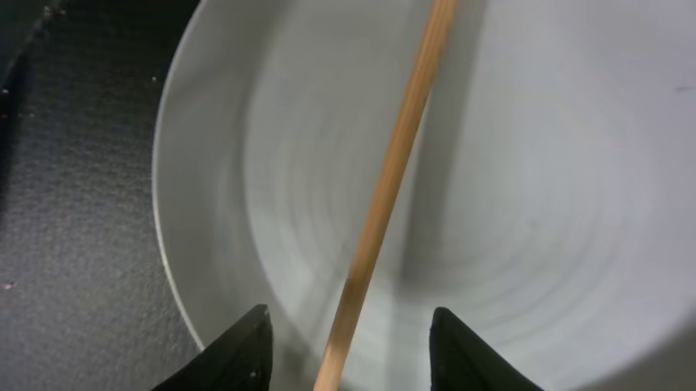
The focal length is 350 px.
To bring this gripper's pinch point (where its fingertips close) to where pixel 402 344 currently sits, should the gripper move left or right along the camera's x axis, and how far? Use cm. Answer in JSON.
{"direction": "right", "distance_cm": 2.0}

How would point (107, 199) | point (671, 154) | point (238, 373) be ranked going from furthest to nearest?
point (107, 199) → point (671, 154) → point (238, 373)

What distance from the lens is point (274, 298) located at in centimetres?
13.1

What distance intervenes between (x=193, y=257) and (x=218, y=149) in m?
0.039

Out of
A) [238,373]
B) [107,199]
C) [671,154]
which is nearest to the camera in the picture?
[238,373]

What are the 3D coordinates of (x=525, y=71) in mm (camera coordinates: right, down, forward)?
(54, -37, 105)

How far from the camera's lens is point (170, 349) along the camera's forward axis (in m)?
0.147

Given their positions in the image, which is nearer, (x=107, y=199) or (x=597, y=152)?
(x=597, y=152)

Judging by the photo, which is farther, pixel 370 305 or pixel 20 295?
pixel 20 295

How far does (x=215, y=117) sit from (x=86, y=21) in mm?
79

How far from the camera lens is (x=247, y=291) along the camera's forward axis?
130mm

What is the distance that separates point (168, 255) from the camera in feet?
0.389

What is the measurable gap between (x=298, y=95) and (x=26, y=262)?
0.502 ft

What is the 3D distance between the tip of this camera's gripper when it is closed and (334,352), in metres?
0.023

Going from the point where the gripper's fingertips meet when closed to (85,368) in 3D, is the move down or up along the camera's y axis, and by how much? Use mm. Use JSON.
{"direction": "down", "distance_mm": 44}

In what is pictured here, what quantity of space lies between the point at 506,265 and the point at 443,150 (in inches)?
1.62

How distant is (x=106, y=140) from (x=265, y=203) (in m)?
0.078

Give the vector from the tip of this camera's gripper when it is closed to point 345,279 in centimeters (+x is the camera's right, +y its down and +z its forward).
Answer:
(0.0, -0.5, 2.9)

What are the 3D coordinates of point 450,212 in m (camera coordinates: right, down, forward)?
(0.034, 0.006, 0.114)

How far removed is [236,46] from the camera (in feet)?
0.390

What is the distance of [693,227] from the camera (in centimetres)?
9.7

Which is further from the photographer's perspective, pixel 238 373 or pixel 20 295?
pixel 20 295

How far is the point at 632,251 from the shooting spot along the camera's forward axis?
0.101 meters

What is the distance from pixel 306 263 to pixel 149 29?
111mm

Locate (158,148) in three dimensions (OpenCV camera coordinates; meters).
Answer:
(-0.062, -0.015, 0.116)

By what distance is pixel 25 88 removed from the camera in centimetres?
15.5

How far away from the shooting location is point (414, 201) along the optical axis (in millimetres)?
117
